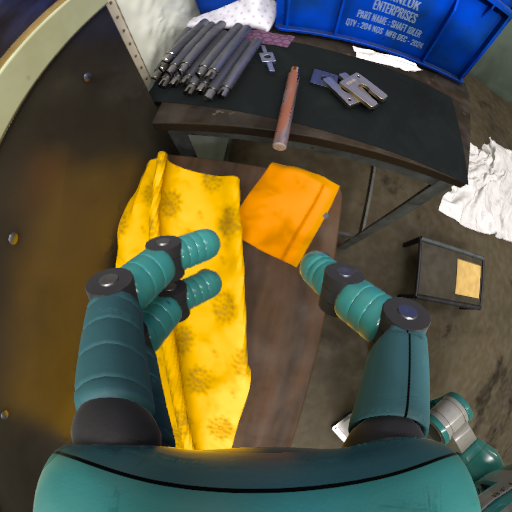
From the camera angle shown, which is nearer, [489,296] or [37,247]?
[37,247]

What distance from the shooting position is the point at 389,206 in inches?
34.74

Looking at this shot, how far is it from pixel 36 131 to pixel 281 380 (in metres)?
0.35

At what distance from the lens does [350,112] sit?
0.28 metres

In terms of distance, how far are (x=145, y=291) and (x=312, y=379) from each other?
853 millimetres

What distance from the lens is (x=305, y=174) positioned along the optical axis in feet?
0.99

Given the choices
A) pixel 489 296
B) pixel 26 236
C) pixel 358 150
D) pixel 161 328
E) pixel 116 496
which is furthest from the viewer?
pixel 489 296

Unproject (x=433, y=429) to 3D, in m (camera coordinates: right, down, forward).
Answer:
(0.407, 0.398, 0.375)

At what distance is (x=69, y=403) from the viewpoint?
0.686ft

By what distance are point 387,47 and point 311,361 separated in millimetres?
533

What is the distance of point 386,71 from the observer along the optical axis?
30.1 cm

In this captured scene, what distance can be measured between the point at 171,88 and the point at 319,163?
729mm

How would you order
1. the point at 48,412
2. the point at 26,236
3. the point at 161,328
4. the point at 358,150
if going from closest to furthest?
the point at 161,328 → the point at 26,236 → the point at 48,412 → the point at 358,150

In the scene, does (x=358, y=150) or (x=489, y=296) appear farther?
(x=489, y=296)

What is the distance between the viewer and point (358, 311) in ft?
0.29

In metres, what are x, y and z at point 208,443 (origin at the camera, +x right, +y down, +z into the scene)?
(-0.060, 0.237, 0.252)

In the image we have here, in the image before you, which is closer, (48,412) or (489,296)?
(48,412)

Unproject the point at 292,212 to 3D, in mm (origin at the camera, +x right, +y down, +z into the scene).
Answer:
(44, -52, 296)

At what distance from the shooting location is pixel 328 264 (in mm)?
112

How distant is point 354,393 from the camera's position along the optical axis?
77.4cm

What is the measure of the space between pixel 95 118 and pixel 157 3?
0.740 feet

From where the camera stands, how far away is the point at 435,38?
23.3 cm

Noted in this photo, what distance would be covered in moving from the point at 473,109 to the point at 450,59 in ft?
4.62
